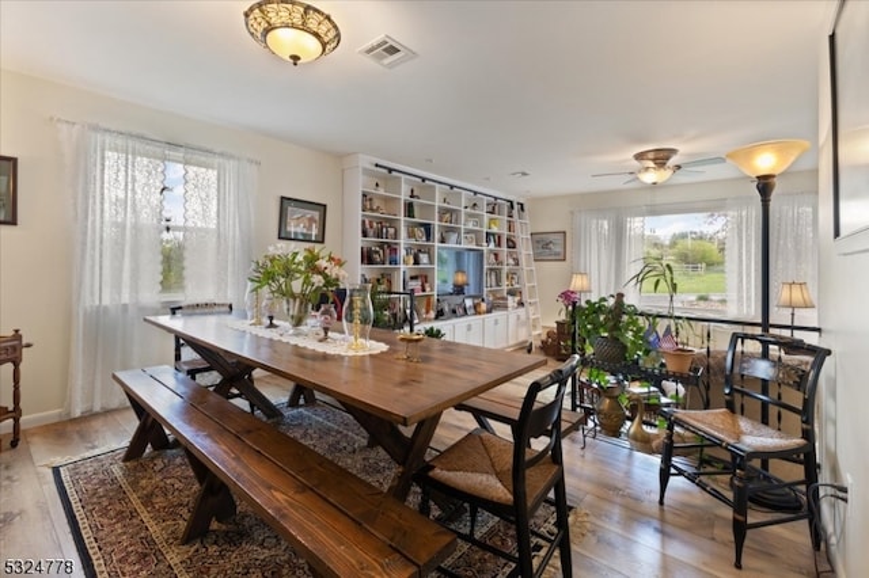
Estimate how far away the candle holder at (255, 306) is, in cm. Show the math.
Edge pixels: (256, 291), (256, 325)
Physical size ≈ 22.4 cm
Size in the image = 325 - 291 = 34 px
Focal length ≈ 400 px
Depth = focal length × physical size / size in the image = 400 × 22.4 / 34 = 263.5 cm
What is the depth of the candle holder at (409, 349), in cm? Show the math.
Edge pixels: (411, 333), (411, 361)
Physical size ≈ 13.0 cm
Size in the image = 361 - 333 = 28 px
Depth = focal length × physical size / size in the image = 400 × 13.0 / 28 = 185.7 cm
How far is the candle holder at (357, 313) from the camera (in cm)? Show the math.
Edge pixels: (358, 286), (357, 350)
Physical size ≈ 31.7 cm
Size in the image = √((358 - 357)² + (350 - 286)²) = 64 px
Depth = focal length × physical size / size in the image = 400 × 31.7 / 64 = 198.1 cm
